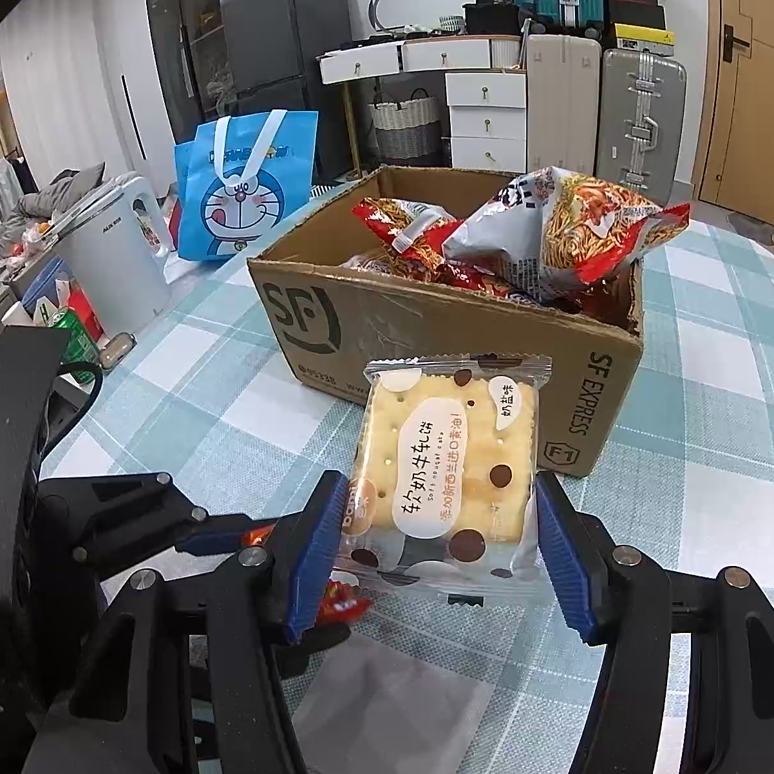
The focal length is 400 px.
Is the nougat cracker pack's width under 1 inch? Nope.
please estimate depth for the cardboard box About 7.7 inches.
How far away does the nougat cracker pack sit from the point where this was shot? About 4.6 inches.
